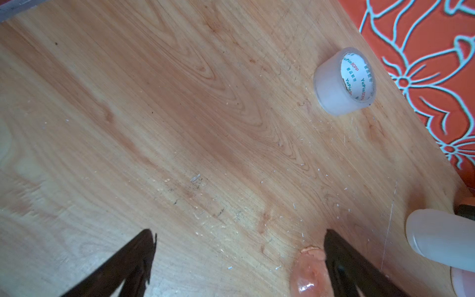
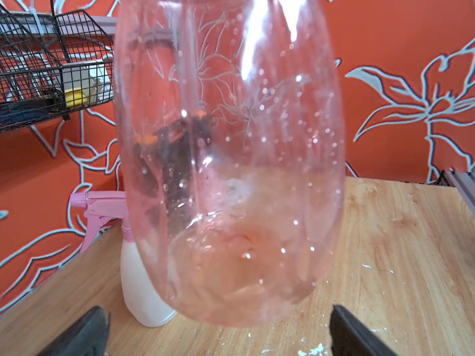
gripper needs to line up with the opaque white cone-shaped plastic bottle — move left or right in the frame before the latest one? Right.
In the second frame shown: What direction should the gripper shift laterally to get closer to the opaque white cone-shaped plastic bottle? Left.
